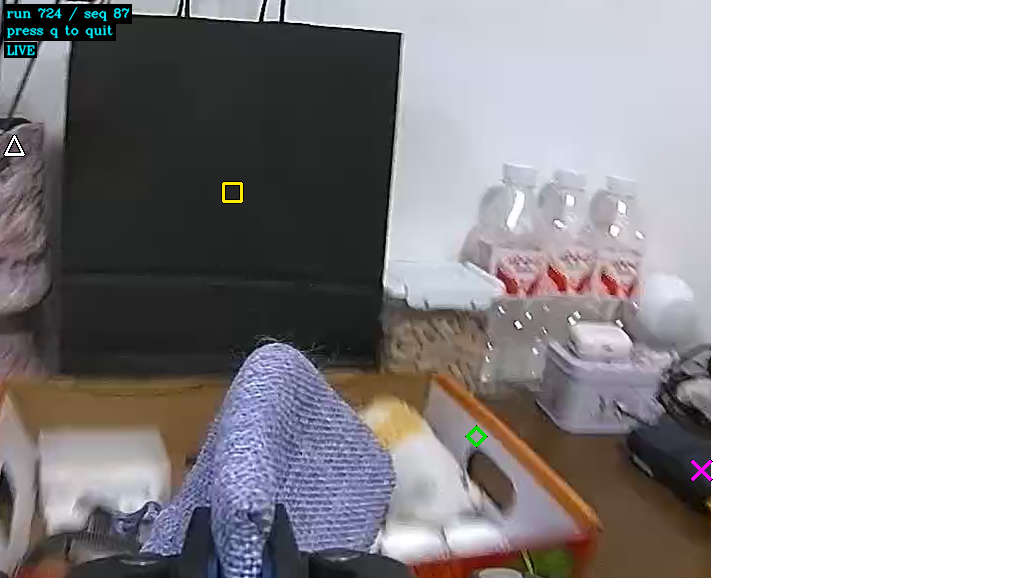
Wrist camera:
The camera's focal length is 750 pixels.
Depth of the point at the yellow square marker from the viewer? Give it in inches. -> 21.6 inches
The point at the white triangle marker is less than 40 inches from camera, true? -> Yes
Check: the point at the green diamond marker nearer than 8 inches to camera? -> No
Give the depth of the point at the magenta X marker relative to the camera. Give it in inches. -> 21.4 inches
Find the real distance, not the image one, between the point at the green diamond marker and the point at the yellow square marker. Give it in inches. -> 9.8 inches
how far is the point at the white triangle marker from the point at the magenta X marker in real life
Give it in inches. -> 23.2 inches
